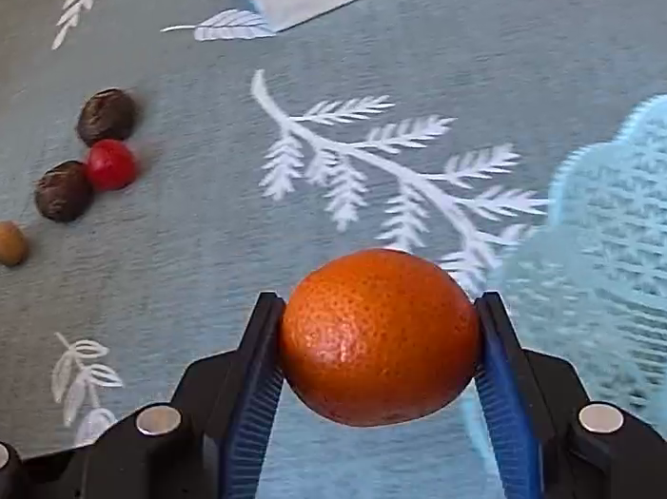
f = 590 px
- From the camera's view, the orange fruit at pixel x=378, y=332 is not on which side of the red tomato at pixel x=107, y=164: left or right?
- Left
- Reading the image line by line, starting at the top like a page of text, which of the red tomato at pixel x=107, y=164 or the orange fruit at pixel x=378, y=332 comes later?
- The orange fruit
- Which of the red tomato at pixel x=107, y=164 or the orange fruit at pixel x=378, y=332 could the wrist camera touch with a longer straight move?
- The red tomato
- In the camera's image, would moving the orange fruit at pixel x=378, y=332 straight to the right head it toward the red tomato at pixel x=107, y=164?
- No
